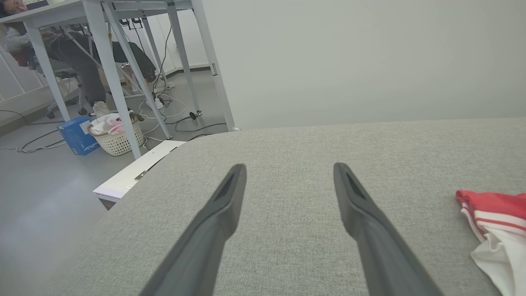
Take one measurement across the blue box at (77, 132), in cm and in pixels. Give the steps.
Actual size ≈ 22.2 cm
Edge pixels: (71, 119), (88, 153)
Size in pixels = √((88 - 71)² + (153 - 119)²) = 38 px
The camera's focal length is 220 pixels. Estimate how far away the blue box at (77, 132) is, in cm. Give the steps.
Distance from the camera = focal length × actual size / size in pixels = 220 × 22.2 / 38 = 128.5 cm
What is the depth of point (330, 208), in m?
0.251
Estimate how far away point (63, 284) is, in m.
0.229
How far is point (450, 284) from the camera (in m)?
0.171
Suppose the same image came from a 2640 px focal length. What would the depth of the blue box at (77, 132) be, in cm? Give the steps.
Distance from the camera = focal length × actual size / size in pixels = 2640 × 22.2 / 38 = 1542.3 cm
